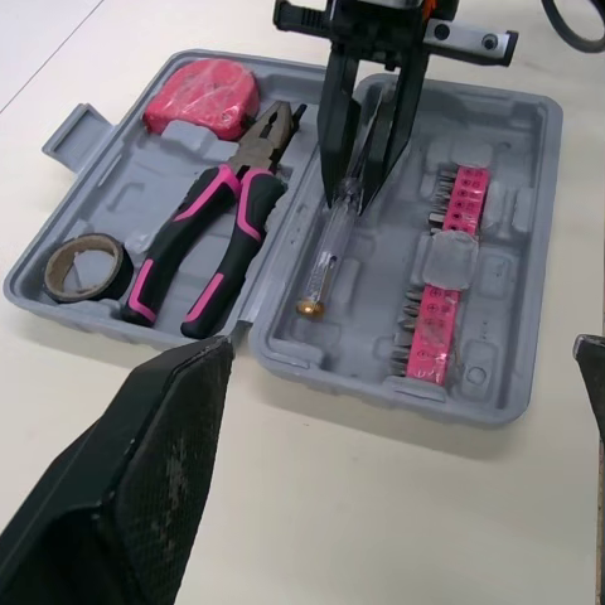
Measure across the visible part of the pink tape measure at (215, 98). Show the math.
Real span ≈ 6.0 cm
Edge pixels: (158, 92), (258, 104)
Span in the image = √((258 − 158)² + (104 − 92)²) = 101 px
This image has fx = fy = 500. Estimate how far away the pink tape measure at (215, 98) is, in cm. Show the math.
Depth = focal length × real span ÷ span in the image = 500 × 6.0 ÷ 101 = 29.7 cm
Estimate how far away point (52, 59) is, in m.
0.361
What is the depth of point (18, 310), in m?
0.250
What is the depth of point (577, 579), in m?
0.183
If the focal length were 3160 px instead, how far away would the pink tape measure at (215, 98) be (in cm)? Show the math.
Depth = focal length × real span ÷ span in the image = 3160 × 6.0 ÷ 101 = 187.7 cm
